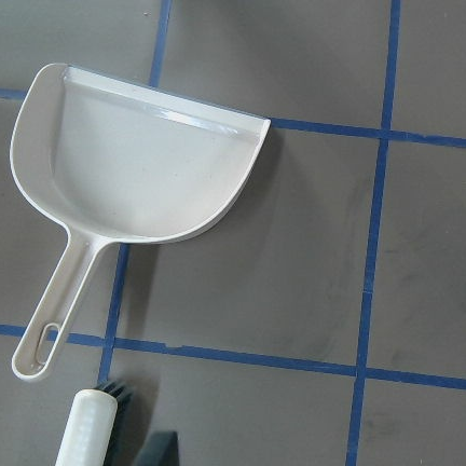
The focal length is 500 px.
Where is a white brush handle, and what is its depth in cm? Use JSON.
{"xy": [93, 410], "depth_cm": 42.3}
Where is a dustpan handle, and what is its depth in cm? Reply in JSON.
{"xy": [55, 313], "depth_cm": 44.7}
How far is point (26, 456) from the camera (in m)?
0.472
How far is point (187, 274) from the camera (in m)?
0.490
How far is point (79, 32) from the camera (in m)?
0.517
